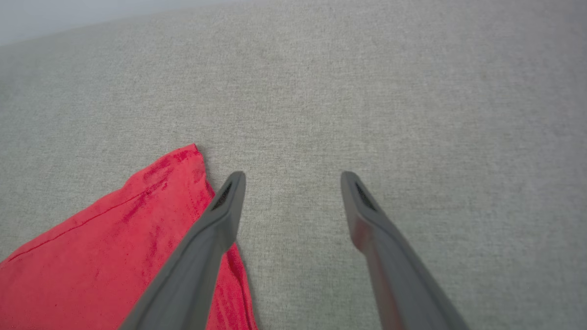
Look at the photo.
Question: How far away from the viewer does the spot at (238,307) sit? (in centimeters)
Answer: 14.0 centimeters

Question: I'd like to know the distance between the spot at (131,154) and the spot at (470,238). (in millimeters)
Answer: 253 millimeters

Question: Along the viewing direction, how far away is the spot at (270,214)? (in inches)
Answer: 6.3 inches

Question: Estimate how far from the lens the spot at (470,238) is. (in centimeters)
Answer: 14.2 centimeters

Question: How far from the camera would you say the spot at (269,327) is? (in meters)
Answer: 0.139 meters

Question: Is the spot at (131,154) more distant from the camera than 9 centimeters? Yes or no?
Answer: Yes

